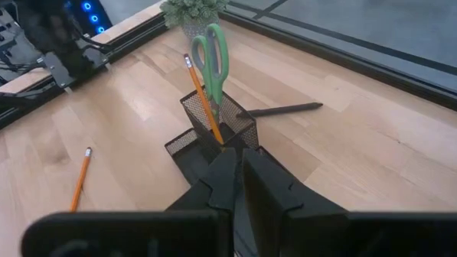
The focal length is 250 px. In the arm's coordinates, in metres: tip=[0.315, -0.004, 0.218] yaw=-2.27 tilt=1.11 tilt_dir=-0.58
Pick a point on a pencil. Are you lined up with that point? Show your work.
Pencil: pixel (75, 203)
Going straight down, the gripper lands: below the picture
Offset right in the picture ≈ -0.301 m
Offset up in the picture ≈ 0.101 m
Picture right, in the arm's axes = (cos(yaw), sin(yaw)) = (cos(-2.27), sin(-2.27)) = (-0.644, -0.765)
Picture up, in the arm's axes = (-sin(yaw), cos(yaw)) = (0.765, -0.644)
Move = offset right * picture right + offset up * picture up = -0.301 * (-0.644, -0.765) + 0.101 * (0.765, -0.644) = (0.271, 0.165) m
New position = tip + move = (0.315, -0.004) + (0.271, 0.165) = (0.586, 0.161) m
Distance to move = sqrt(0.271^2 + 0.165^2) = 0.317 m
Lined up (within 0.02 m)? 0.317 >= 0.02, so no
